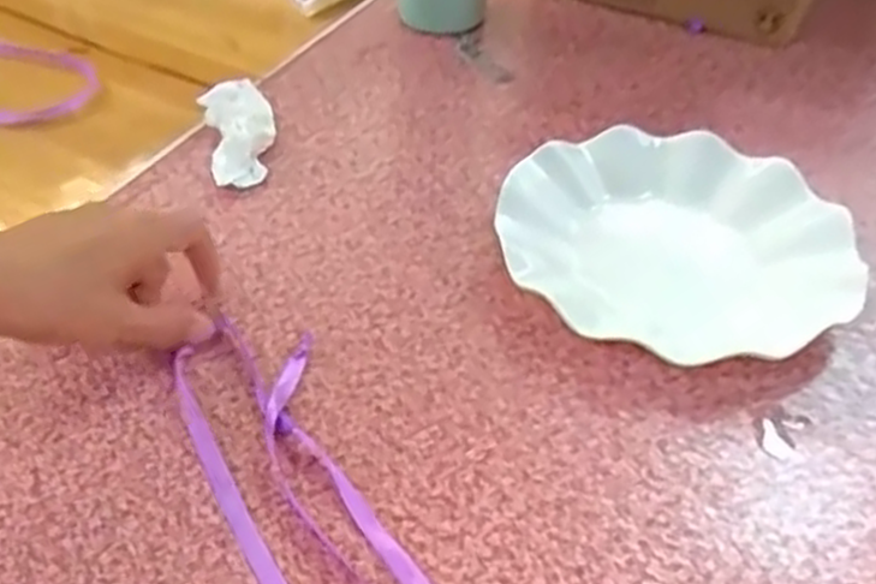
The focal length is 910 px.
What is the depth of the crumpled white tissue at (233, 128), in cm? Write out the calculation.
Edges: (232, 80), (251, 189)
Physical size ~ 7.3 cm
Size in pixels = sqrt((251 - 232)**2 + (189 - 80)**2) = 111 px
Distance = focal length * physical size / size in pixels = 910 * 7.3 / 111 = 59.8 cm
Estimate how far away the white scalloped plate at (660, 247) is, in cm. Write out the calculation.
Edges: (497, 240), (865, 264)
Physical size ~ 20.8 cm
Size in pixels = sqrt((865 - 497)**2 + (264 - 240)**2) = 369 px
Distance = focal length * physical size / size in pixels = 910 * 20.8 / 369 = 51.3 cm
